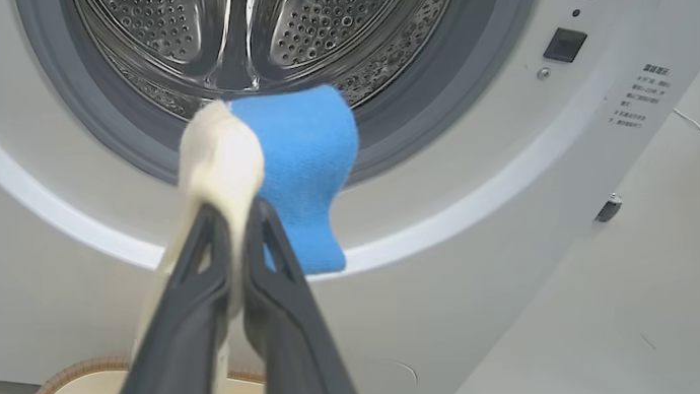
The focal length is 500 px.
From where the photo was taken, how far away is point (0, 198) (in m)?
0.33

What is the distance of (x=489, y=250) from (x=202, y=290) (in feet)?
1.32

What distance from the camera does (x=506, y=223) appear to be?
44.0 cm

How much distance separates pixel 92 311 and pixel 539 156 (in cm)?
38.7

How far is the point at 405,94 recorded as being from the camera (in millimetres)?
390

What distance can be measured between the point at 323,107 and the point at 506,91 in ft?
0.92

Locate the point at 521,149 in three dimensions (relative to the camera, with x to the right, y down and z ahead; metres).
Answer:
(0.126, -0.037, 0.411)

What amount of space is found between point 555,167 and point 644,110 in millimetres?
69

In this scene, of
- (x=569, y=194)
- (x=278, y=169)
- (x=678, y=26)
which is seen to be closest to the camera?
(x=278, y=169)

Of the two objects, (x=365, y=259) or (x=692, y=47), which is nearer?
(x=692, y=47)

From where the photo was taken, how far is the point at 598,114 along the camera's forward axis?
388 millimetres

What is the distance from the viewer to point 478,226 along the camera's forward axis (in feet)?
1.43

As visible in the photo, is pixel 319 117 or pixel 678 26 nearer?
pixel 319 117

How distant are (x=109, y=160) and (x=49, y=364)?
248 mm

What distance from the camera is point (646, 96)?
15.35 inches

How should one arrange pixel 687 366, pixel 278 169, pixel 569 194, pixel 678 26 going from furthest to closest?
pixel 687 366 → pixel 569 194 → pixel 678 26 → pixel 278 169

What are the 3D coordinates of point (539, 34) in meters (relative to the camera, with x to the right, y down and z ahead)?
(0.125, -0.109, 0.358)

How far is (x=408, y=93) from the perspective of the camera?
1.275 feet

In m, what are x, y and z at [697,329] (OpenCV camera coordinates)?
(0.579, 0.220, 1.005)

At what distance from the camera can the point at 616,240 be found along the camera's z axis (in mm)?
1167

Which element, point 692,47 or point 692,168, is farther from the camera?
point 692,168

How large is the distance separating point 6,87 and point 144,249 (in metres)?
0.17

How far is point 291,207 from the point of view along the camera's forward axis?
0.400 feet
